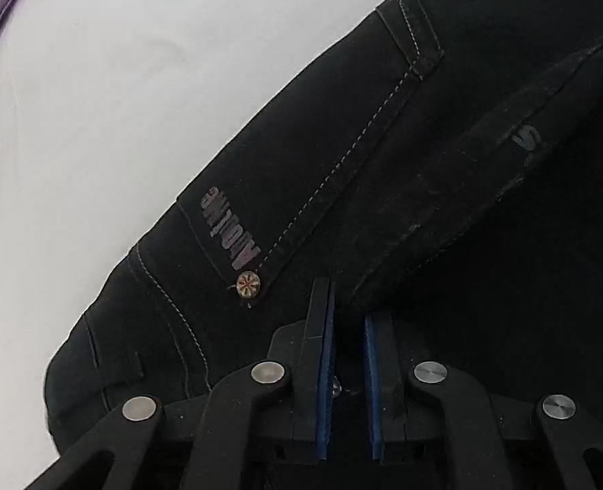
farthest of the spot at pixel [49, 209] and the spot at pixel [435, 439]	the spot at pixel [49, 209]
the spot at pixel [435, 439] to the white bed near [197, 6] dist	403 millimetres
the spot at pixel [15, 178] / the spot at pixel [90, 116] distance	160 millimetres
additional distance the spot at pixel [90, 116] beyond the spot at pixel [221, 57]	69 millimetres
